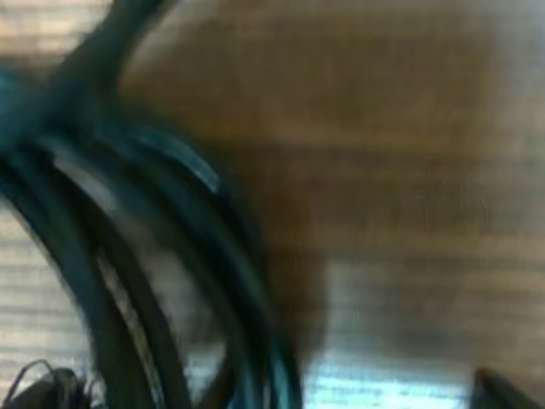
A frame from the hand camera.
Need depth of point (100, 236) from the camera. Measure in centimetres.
9.6 centimetres

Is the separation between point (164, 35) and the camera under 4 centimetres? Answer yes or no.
no

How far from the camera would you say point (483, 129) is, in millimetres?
83 millimetres

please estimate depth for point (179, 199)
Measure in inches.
3.6 inches

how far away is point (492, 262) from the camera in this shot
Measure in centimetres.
8.9 centimetres

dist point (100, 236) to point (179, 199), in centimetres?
1.5 centimetres

